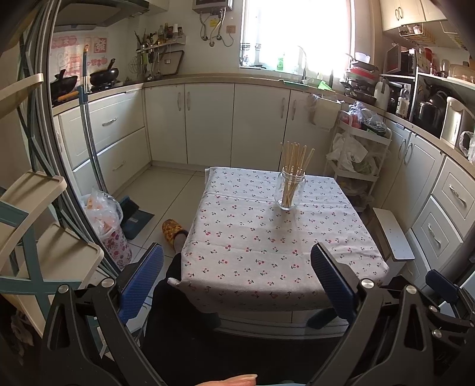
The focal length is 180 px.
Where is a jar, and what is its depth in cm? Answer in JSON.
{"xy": [289, 188], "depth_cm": 50.3}
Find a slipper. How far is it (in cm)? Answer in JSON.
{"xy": [170, 228], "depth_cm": 91.5}
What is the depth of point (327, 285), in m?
0.08
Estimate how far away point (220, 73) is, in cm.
144.9
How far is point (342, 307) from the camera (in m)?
0.06
